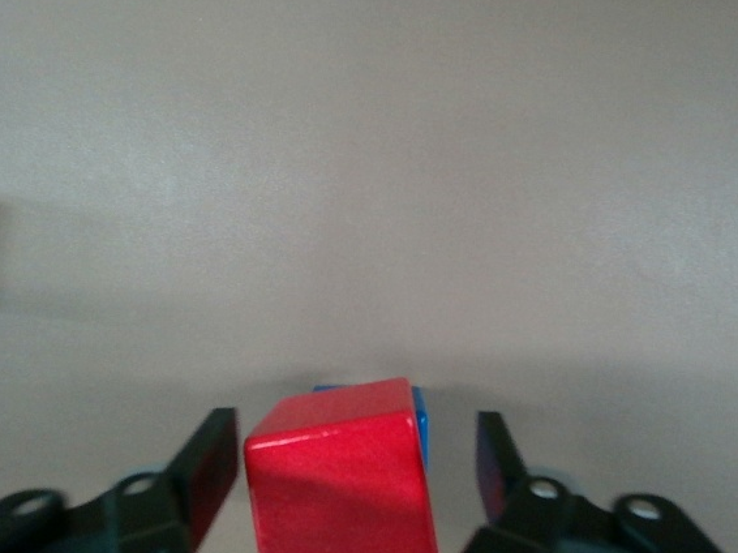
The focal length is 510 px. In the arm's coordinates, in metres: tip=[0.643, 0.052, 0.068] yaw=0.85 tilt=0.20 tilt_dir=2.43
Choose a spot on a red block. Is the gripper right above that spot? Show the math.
Red block: pixel (338, 475)
Spot straight below the gripper: (361, 432)
Gap right in the image: about -0.005 m
Gap up in the image: about -0.004 m
Image right, in the arm's axes = (cos(yaw), sin(yaw)) = (cos(0.85), sin(0.85)) = (0.660, 0.751)
Image up, in the arm's axes = (-sin(yaw), cos(yaw)) = (-0.751, 0.660)
Move = gap right * image right + gap up * image up = -0.005 * (0.660, 0.751) + (-0.004) * (-0.751, 0.660) = (0.000, -0.006) m
Goal = tip + move = (0.643, 0.052) + (0.000, -0.006) = (0.643, 0.046) m
Distance to move = sqrt(0.000^2 + (-0.006)^2) = 0.006 m
Lined up (within 0.02 m)? 0.006 < 0.02, so yes
